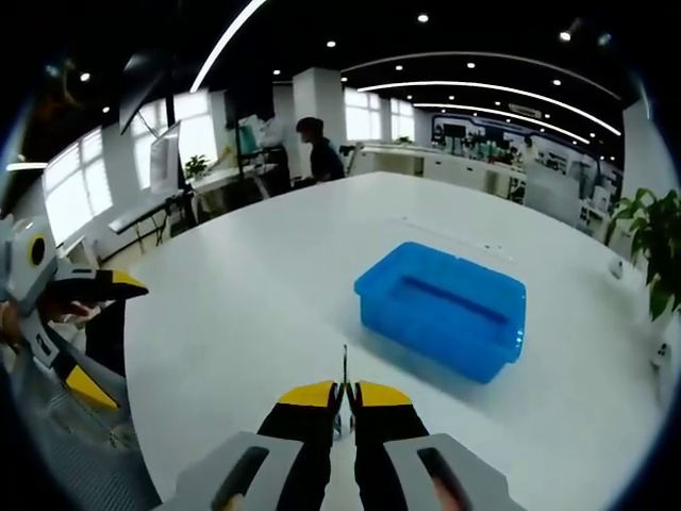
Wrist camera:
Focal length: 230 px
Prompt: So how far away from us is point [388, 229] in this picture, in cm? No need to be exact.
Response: 45 cm

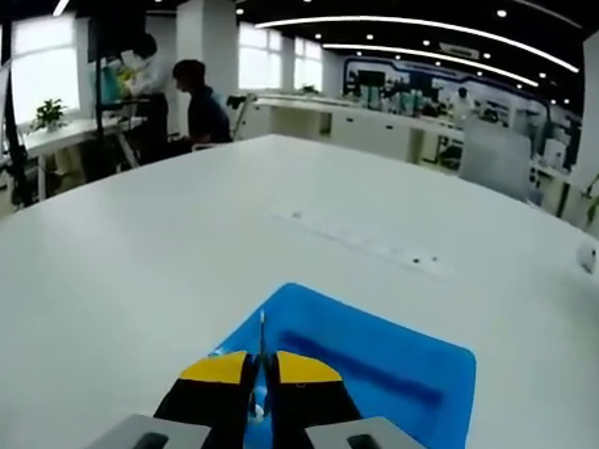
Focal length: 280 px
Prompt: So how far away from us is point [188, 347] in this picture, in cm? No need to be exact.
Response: 21 cm

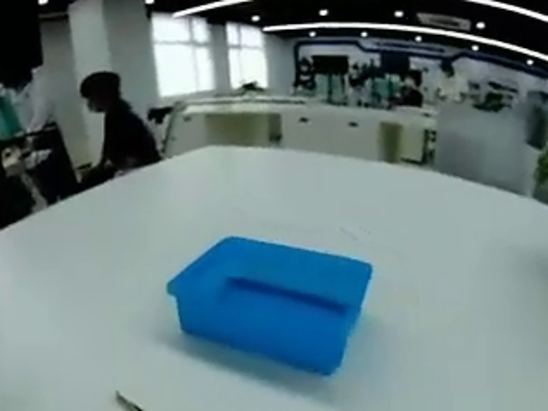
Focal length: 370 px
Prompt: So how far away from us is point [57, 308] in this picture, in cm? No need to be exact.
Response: 37 cm

